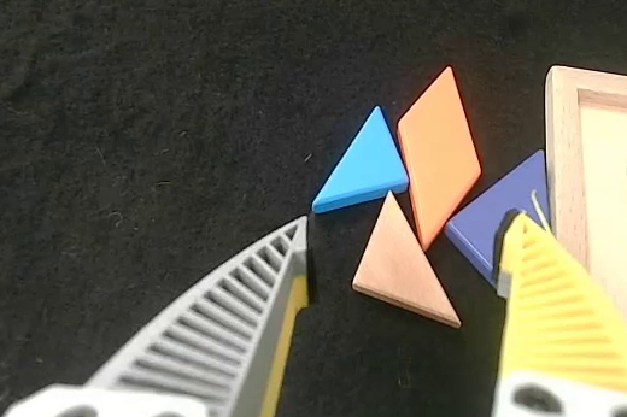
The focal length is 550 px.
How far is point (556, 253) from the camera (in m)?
0.11
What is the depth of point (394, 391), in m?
0.16
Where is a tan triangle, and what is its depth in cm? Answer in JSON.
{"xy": [404, 266], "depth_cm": 17.2}
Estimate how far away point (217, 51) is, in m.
0.22
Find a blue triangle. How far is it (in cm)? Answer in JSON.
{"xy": [361, 170], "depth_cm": 18.7}
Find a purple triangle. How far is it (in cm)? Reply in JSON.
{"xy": [484, 218], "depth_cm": 18.0}
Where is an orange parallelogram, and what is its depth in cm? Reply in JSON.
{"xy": [437, 153], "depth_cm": 19.1}
